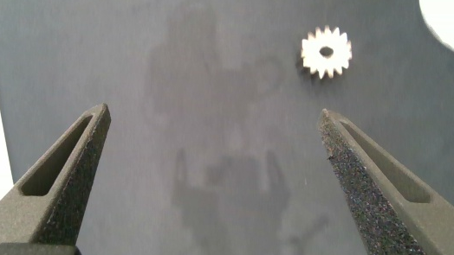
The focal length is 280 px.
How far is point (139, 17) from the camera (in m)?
0.35
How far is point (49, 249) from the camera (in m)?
0.06
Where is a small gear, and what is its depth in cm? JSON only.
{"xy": [326, 54], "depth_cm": 30.0}
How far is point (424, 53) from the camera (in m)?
0.31
